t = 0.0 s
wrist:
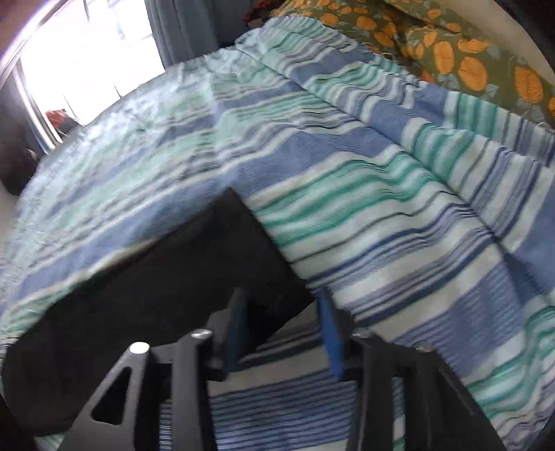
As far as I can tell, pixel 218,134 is 266mm from the camera.
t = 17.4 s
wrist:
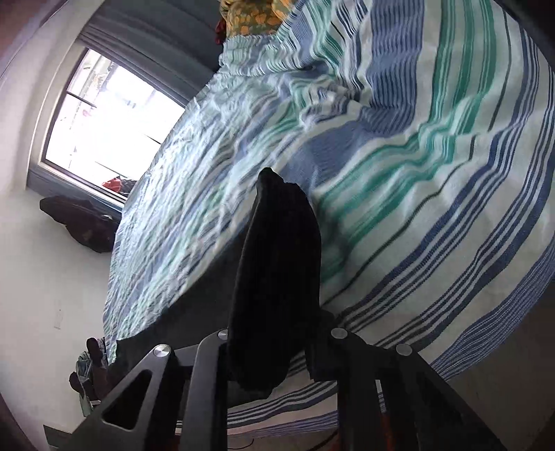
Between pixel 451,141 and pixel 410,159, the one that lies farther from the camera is pixel 410,159.
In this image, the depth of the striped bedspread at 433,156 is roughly 114mm.
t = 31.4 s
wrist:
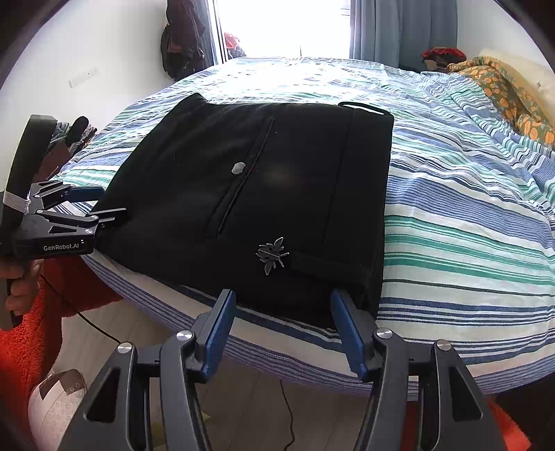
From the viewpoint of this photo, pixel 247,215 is 150mm away.
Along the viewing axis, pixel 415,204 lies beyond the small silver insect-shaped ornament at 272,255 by 42mm.
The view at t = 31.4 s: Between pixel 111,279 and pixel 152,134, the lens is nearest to pixel 111,279.
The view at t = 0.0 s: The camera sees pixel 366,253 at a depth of 135mm.
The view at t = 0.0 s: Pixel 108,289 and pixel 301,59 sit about 438mm from each other.
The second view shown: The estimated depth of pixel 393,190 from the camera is 116mm.
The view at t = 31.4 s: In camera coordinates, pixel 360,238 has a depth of 128mm.
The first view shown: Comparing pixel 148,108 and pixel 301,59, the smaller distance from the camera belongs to pixel 301,59.
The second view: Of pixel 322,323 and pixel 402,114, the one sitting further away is pixel 402,114.
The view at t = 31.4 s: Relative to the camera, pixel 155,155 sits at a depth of 213mm.
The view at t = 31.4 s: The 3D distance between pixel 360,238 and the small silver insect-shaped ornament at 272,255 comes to 57mm.
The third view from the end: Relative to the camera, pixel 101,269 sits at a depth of 165mm.
